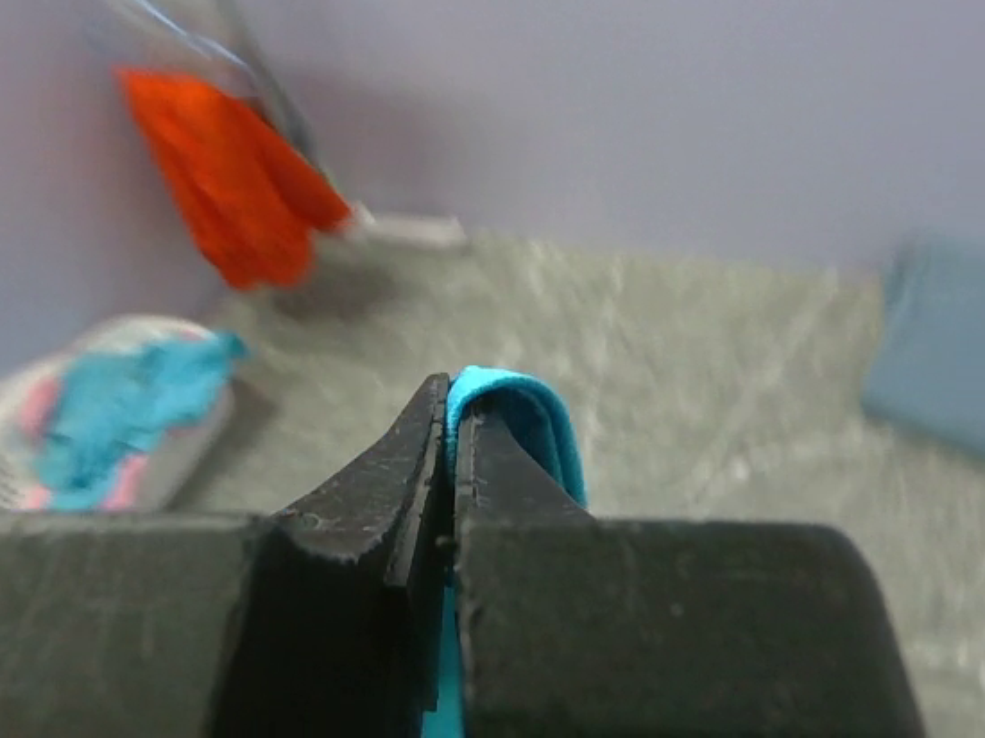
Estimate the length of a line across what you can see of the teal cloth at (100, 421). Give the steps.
True span ≈ 23.2 cm
Edges: (37, 474), (203, 337)
Apparent span = √((203 − 37)² + (474 − 337)²) = 215 px
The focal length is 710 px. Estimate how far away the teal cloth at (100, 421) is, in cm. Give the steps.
Distance from the camera = focal length × true span / apparent span = 710 × 23.2 / 215 = 76.6 cm
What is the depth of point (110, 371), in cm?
84.9
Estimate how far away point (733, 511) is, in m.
0.607
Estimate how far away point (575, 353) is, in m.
0.786
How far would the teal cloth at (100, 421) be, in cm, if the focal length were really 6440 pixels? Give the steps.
Distance from the camera = focal length × true span / apparent span = 6440 × 23.2 / 215 = 694.9 cm
